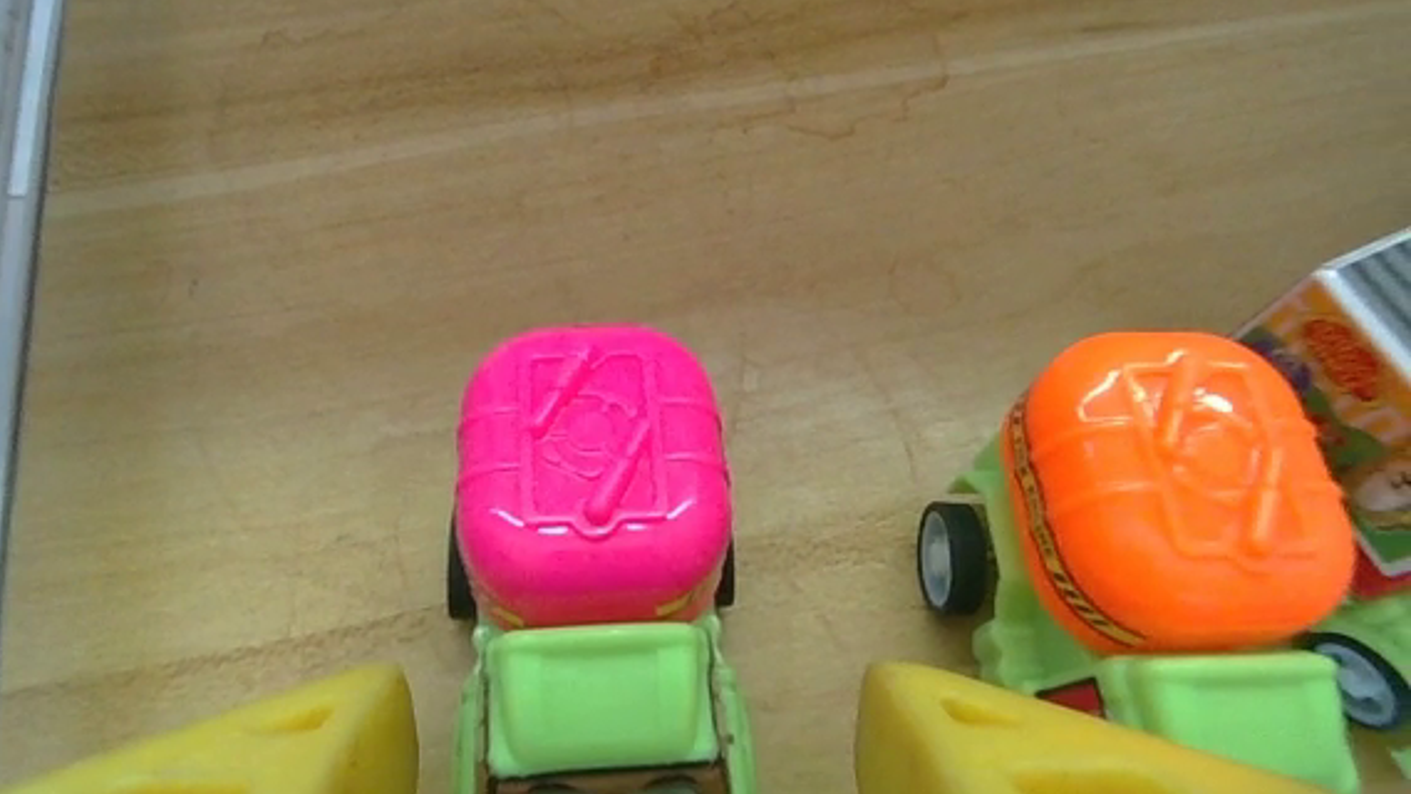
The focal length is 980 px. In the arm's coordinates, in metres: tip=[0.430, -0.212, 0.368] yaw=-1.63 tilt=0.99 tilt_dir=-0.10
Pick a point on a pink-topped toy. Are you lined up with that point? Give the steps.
Pink-topped toy: at (593, 514)
Where the gripper would land if it went straight down: (635, 714)
Gap right in the image ≈ -0.005 m
Gap up in the image ≈ 0.013 m
Image right, in the arm's axes = (cos(yaw), sin(yaw)) = (cos(-1.63), sin(-1.63)) = (-0.059, -0.998)
Image up, in the arm's axes = (-sin(yaw), cos(yaw)) = (0.998, -0.059)
Move = gap right × image right + gap up × image up = -0.005 × (-0.059, -0.998) + 0.013 × (0.998, -0.059) = (0.013, 0.004) m
Goal = tip + move = (0.430, -0.212) + (0.013, 0.004) = (0.443, -0.208) m
Length of the move = √(0.013² + 0.004²) = 0.014 m
Lined up (within 0.02 m)? 0.014 < 0.02, so yes
